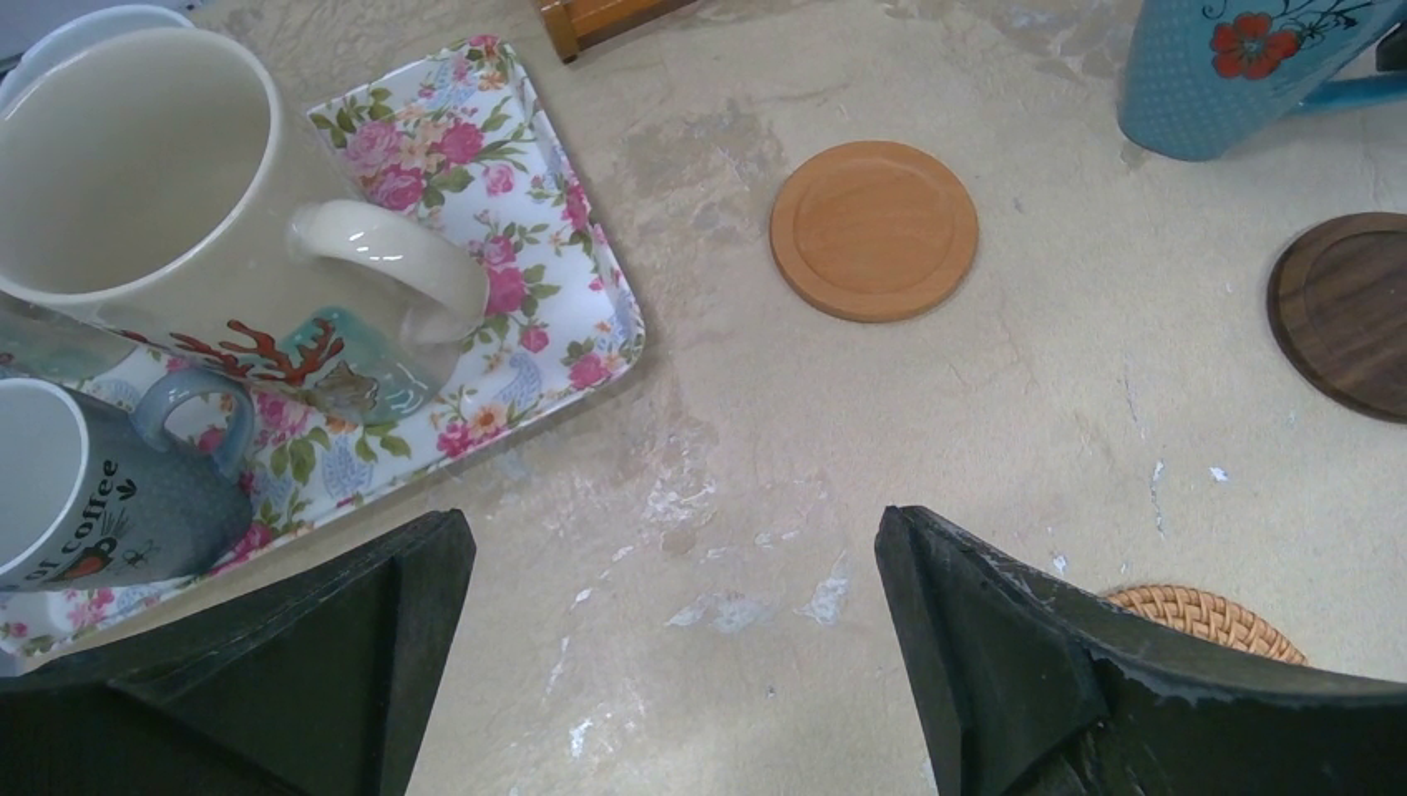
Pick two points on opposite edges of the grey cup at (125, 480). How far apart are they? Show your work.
Real span ≈ 6.3 cm
Opposite edges: (122, 411), (130, 582)
Span in pixels = √((130 − 122)² + (582 − 411)²) = 171 px
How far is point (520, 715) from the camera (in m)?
0.271
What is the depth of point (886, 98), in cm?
34.2
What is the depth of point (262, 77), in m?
0.202
